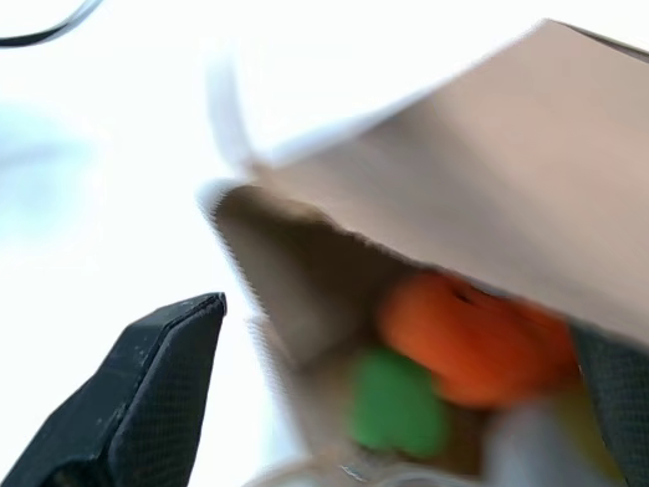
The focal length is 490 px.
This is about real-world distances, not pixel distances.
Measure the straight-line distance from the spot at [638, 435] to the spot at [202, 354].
~0.072 meters
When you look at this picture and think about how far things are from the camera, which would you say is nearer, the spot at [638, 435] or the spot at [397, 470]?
The spot at [638, 435]
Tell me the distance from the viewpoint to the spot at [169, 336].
~0.075 meters
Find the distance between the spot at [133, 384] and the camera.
~0.065 meters
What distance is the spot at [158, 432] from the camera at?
~0.068 meters
